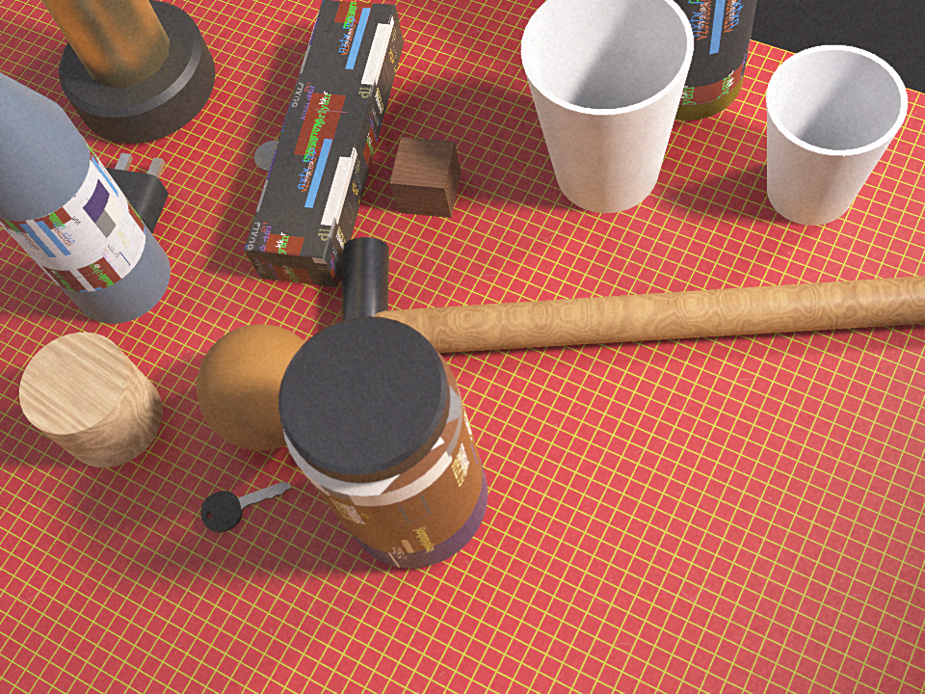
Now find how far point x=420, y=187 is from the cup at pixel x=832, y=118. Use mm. approximately 232 mm
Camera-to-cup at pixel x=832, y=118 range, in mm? approximately 618 mm
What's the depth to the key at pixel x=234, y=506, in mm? approximately 596 mm
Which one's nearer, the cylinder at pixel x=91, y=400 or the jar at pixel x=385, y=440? the jar
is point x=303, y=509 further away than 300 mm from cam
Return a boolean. true
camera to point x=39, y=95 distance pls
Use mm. approximately 537 mm
